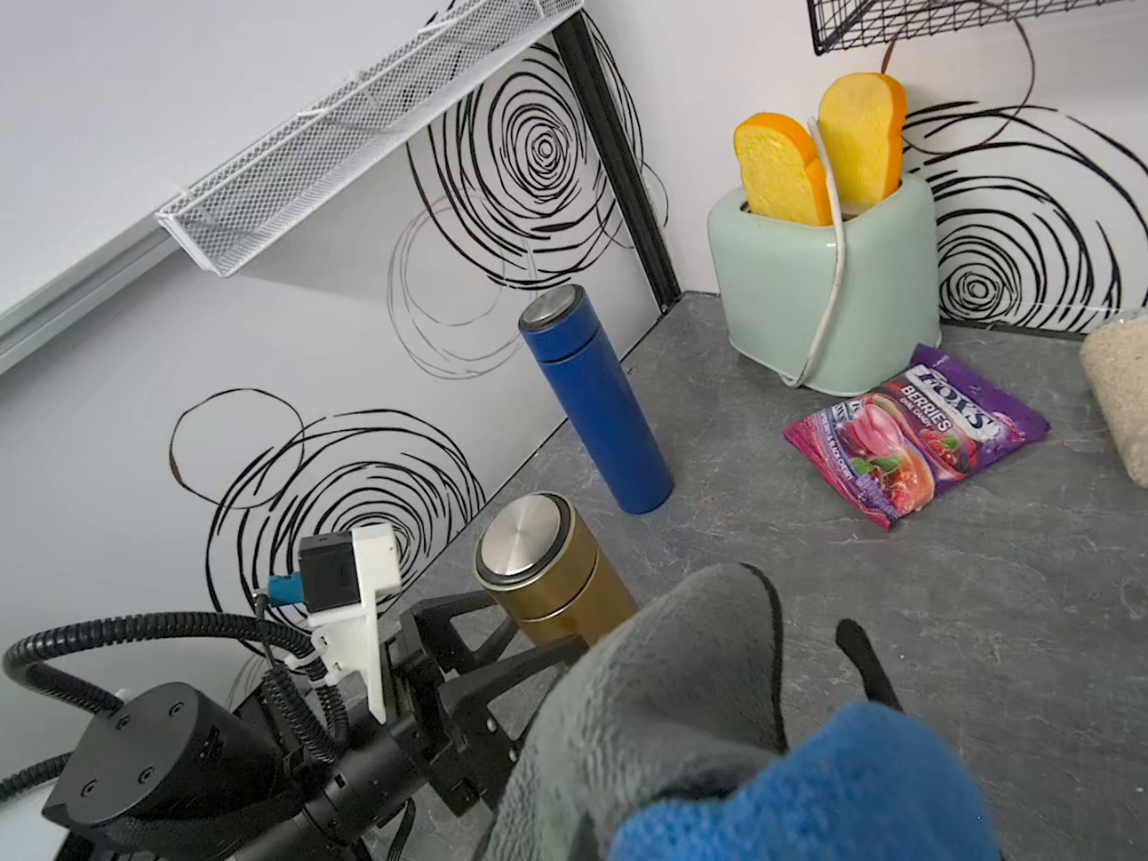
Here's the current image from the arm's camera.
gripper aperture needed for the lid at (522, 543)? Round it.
6 centimeters
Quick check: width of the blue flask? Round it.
6 centimeters
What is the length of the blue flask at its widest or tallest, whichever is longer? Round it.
22 centimeters
